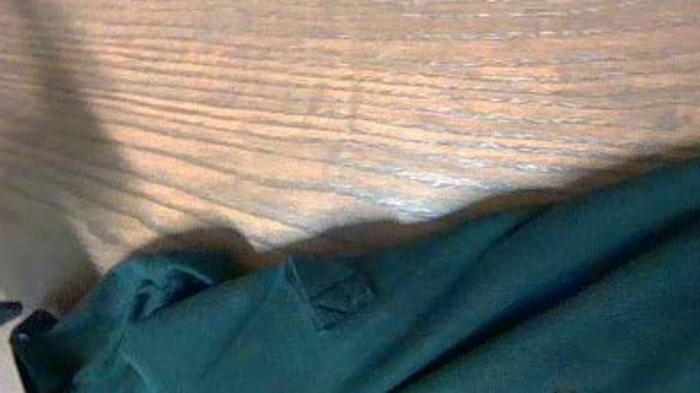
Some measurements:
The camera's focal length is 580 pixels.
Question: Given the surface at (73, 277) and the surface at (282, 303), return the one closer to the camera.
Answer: The surface at (282, 303).

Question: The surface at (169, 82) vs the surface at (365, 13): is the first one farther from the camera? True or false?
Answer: True.

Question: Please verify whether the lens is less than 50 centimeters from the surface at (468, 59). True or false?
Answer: True.

